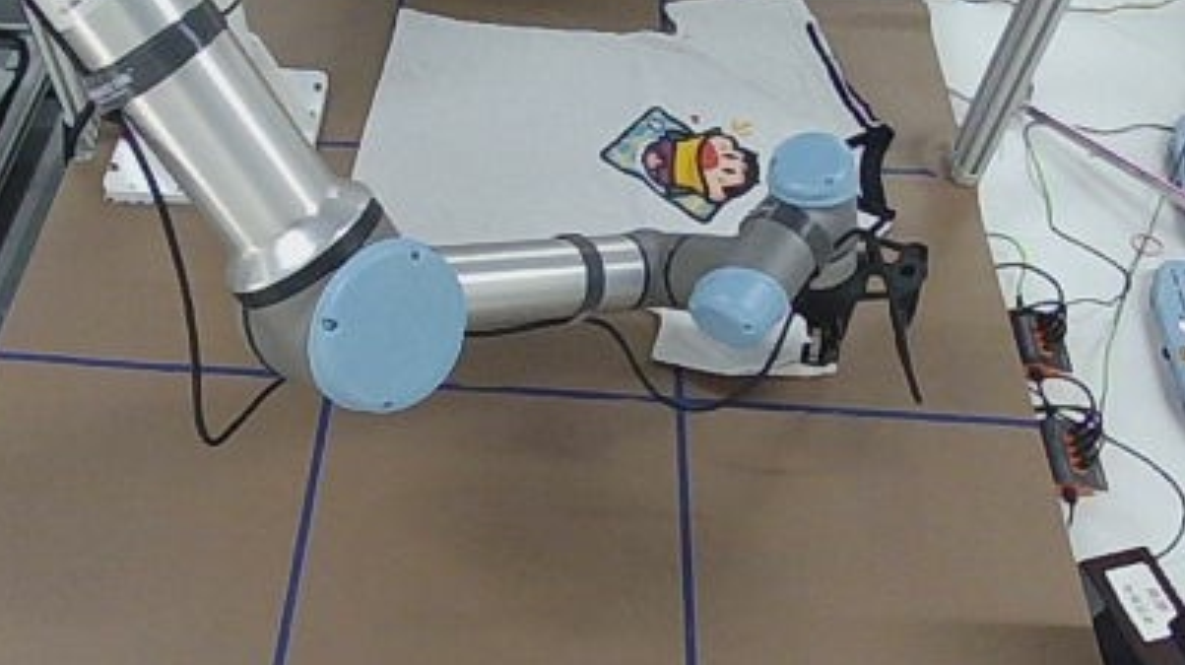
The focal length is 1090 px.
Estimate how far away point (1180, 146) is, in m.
1.606
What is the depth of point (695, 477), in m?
1.179
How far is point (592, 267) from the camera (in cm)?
99.3
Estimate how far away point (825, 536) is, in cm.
114.1
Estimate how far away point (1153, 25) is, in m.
1.825
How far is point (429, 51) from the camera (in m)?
1.591
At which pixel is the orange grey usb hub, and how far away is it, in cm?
(1041, 338), 138.0 cm
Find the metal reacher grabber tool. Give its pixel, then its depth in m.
(1159, 181), 1.560 m
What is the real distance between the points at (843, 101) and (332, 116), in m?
0.716
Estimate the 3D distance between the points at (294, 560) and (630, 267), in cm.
45.0
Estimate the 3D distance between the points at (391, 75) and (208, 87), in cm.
95.6
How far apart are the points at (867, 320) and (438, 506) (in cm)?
57.3
